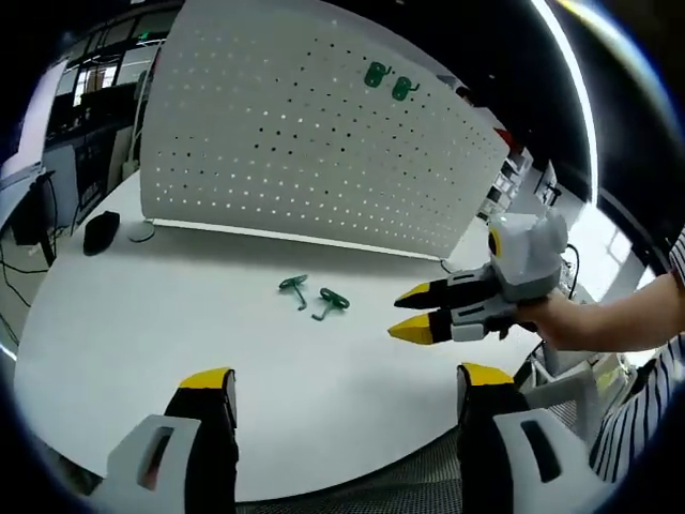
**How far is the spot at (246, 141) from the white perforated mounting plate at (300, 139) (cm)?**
roughly 7.9 cm

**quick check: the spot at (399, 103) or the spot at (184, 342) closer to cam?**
the spot at (184, 342)

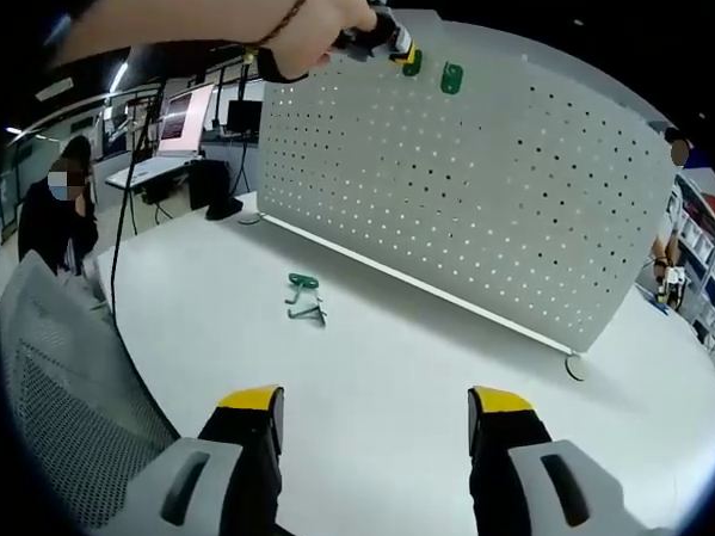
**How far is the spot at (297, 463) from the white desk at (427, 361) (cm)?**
roughly 18.1 cm

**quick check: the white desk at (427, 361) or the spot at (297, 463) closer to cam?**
the spot at (297, 463)

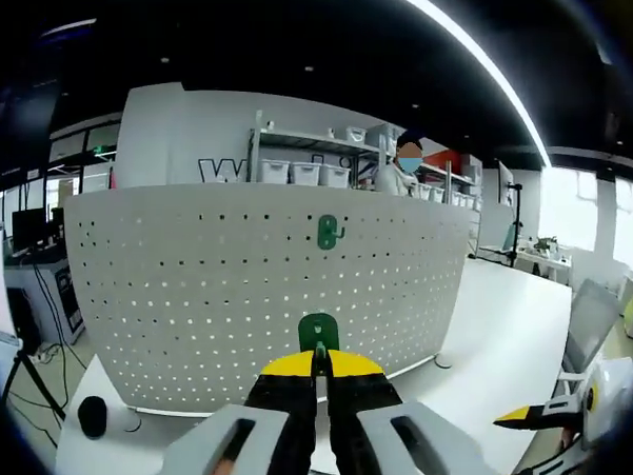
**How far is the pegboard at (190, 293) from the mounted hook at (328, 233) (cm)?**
roughly 18.8 cm

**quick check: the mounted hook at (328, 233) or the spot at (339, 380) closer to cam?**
the spot at (339, 380)

